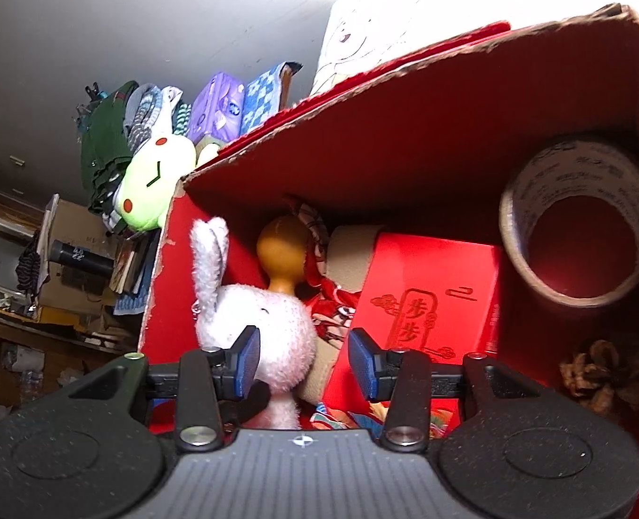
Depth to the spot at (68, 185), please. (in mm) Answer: roughly 1311 millimeters
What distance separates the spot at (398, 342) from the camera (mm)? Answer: roughly 181 millimeters
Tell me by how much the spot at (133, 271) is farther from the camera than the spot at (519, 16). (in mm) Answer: roughly 455 millimeters
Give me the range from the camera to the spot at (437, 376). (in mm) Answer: roughly 88 millimeters
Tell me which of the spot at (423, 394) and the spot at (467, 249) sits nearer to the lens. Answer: the spot at (423, 394)
